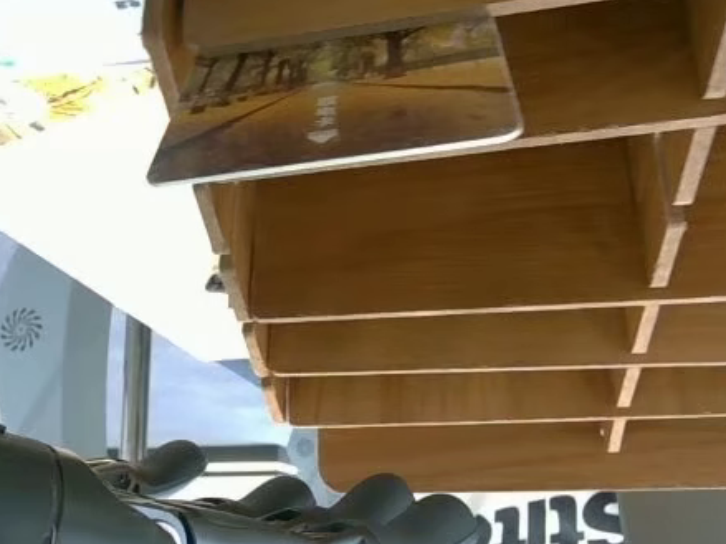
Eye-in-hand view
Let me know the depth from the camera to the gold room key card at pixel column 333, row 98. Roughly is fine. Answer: 11 cm.
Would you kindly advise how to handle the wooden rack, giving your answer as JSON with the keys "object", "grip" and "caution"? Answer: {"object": "wooden rack", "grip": "hold it firmly by its outer sides and keep it level", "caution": "avoid pulling on the thin dividers or tipping out anything it holds"}
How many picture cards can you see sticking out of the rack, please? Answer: One card
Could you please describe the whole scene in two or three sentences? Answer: A brown wooden rack with several compartments fills much of the view, and a glossy card with an autumn tree scene sticks out from it. Dark robotic fingers reach in from the lower left. Behind them are a bright white surface, pale grey-blue areas and some bold black lettering.
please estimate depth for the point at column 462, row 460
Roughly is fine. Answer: 23 cm.
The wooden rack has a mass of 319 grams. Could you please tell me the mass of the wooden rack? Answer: The wooden rack has a mass of 319 grams.
